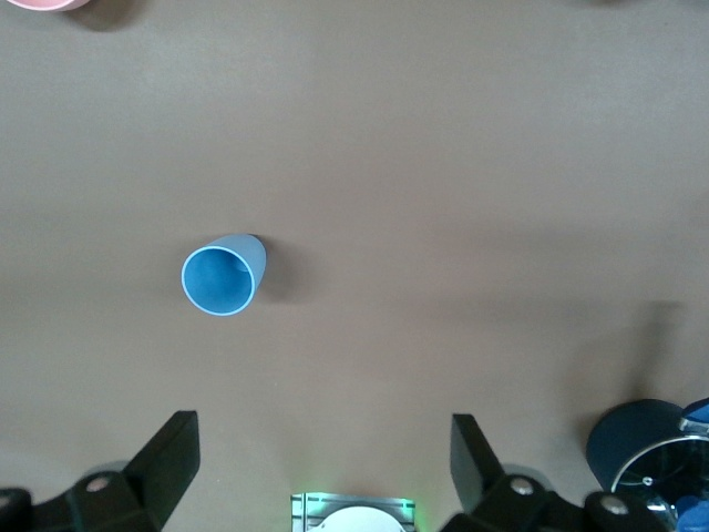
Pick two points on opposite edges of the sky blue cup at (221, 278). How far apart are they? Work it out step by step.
Real size ≈ 9.7 cm
Edges: (188, 295), (265, 257)
Size in pixels = √((265 - 188)² + (295 - 257)²) = 86 px
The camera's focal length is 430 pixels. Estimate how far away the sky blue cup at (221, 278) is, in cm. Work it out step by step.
Depth = focal length × real size / size in pixels = 430 × 9.7 / 86 = 48.5 cm
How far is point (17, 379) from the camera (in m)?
0.621
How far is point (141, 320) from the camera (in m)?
0.585
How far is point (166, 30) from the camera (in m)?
0.470
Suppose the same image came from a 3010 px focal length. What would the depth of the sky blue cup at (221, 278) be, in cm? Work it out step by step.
Depth = focal length × real size / size in pixels = 3010 × 9.7 / 86 = 339.5 cm
